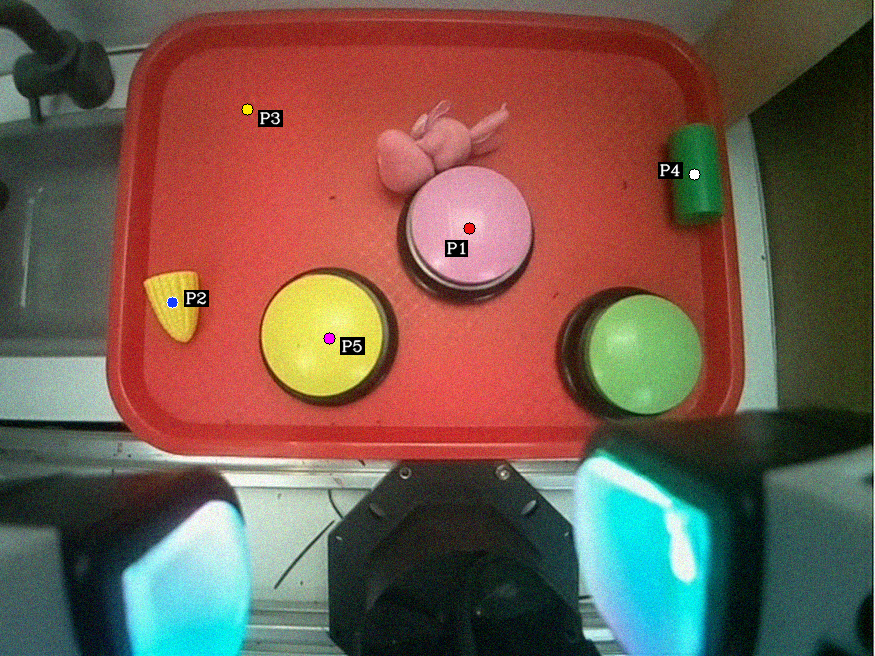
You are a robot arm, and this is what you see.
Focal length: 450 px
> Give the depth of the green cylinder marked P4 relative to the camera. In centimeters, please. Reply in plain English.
It's about 27.9cm away.
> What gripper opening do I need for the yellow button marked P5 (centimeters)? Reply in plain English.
Probably around 6.9cm.
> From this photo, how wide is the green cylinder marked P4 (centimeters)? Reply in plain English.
I'd put it at 3.1cm.
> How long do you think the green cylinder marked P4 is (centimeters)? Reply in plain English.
I make the green cylinder marked P4 about 6.5cm.
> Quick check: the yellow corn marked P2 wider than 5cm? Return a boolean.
False
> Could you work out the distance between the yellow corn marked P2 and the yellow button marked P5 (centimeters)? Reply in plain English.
Estimated: 10.0cm.
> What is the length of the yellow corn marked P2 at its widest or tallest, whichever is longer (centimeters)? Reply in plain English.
It measures roughly 3.9cm.
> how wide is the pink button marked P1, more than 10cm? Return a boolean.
False
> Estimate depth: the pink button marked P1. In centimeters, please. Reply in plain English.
Maybe 26.0cm.
